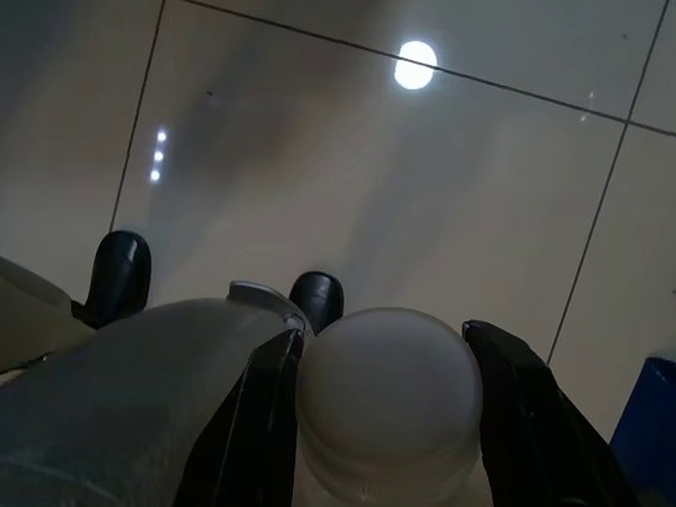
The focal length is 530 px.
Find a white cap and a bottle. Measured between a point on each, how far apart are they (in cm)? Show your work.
White cap: at (389, 392), depth ≈ 9.2 cm
Bottle: at (389, 486), depth ≈ 9.0 cm
Gap across the image ≈ 1.6 cm
Depth gap = 9.2 − 9.0 = 0.2 cm
Distance = √(gap across the image² + depth gap²) = √(1.6² + 0.2²) = 1.6 cm
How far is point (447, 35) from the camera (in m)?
0.601
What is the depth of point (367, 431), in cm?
8.9
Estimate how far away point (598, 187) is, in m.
0.608
